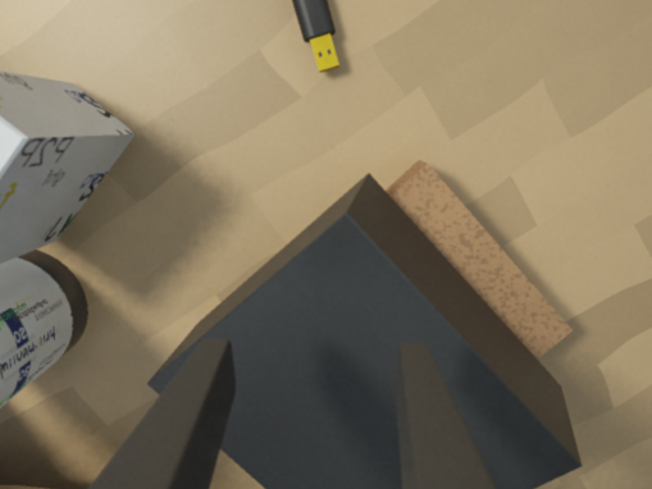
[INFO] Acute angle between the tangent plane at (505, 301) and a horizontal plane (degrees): 0 deg
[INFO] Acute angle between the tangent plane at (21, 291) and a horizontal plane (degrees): 90 deg
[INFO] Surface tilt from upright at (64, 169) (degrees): 0 deg
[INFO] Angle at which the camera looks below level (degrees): 78 deg
